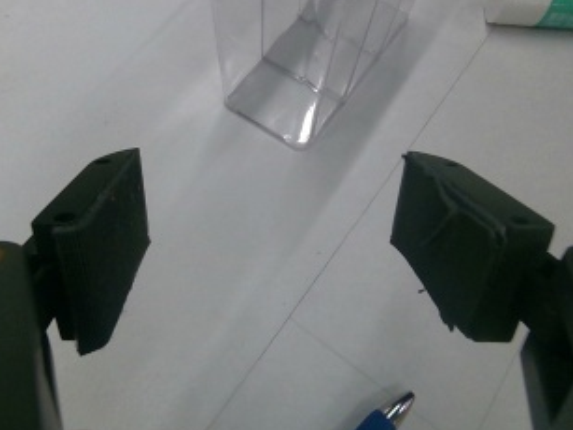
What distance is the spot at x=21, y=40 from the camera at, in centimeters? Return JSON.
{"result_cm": 24.7}

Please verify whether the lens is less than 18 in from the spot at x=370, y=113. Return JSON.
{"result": true}

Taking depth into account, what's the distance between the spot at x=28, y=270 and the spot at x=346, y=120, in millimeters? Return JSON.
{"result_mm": 196}

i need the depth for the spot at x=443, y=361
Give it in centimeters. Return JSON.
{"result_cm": 19.0}

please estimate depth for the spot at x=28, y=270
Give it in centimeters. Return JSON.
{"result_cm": 6.9}

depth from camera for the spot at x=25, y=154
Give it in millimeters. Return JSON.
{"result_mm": 217}

